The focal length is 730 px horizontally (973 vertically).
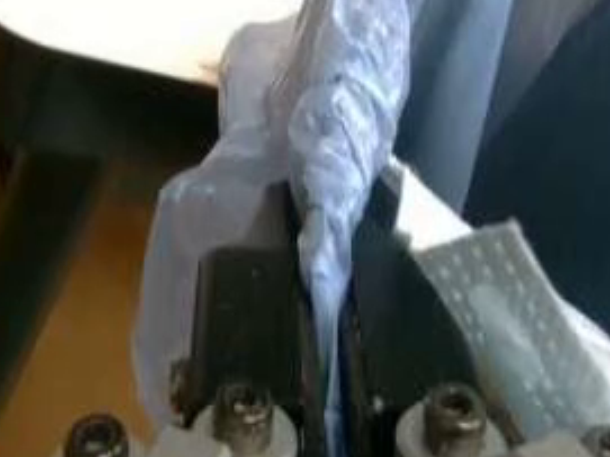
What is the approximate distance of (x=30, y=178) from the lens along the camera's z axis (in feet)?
1.08

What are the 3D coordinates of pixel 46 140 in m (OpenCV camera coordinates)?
(-0.092, -0.023, 0.251)

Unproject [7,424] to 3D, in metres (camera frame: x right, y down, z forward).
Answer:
(-0.372, 0.184, 0.881)

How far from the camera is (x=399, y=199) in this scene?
0.14 metres

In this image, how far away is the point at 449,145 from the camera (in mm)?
193

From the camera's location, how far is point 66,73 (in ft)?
0.76

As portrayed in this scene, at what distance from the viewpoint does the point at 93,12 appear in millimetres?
235

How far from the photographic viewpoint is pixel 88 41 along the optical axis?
0.755 ft

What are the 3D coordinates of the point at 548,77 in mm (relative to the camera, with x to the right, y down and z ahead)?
(71, -33, 222)

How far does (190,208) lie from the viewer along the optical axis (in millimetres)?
141

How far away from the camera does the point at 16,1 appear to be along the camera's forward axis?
0.709ft

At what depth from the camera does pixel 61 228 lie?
1.120 ft
